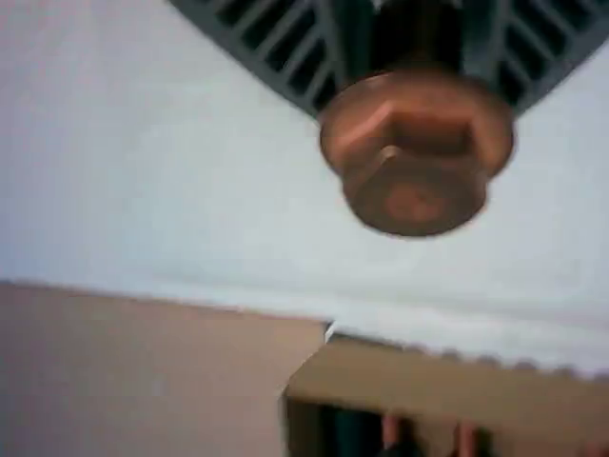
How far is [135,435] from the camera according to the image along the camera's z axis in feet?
0.864

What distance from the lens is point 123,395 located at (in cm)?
26.7

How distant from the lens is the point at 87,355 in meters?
0.266

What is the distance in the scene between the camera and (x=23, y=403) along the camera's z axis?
0.811 feet

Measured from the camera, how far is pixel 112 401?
26.4 centimetres

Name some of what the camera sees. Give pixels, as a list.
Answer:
- bolt (416, 152)

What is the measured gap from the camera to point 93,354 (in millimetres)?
268

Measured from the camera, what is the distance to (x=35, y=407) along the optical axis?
0.249m
